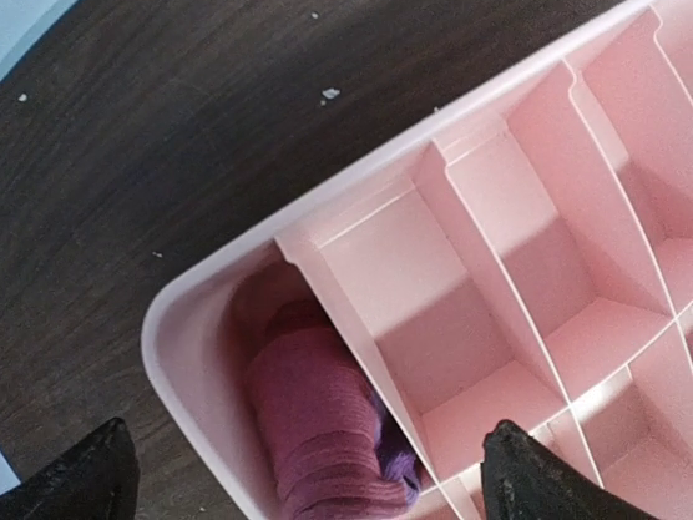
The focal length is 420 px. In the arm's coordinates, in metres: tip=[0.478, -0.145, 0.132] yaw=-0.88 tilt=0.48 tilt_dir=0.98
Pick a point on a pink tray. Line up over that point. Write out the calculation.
Pink tray: pixel (497, 263)
Spot straight below the gripper: (329, 391)
Gap right in the image ≈ 0.058 m
Gap up in the image ≈ 0.045 m
Image right, in the arm's axes = (cos(yaw), sin(yaw)) = (cos(-0.88), sin(-0.88)) = (0.637, -0.771)
Image up, in the arm's axes = (-sin(yaw), cos(yaw)) = (0.771, 0.637)
Move = gap right × image right + gap up × image up = 0.058 × (0.637, -0.771) + 0.045 × (0.771, 0.637) = (0.072, -0.016) m
Target = tip + move = (0.478, -0.145) + (0.072, -0.016) = (0.550, -0.161) m
Length of the move = √(0.072² + (-0.016)²) = 0.074 m
Already lined up (within 0.02 m)? 0.074 ≥ 0.02, so no
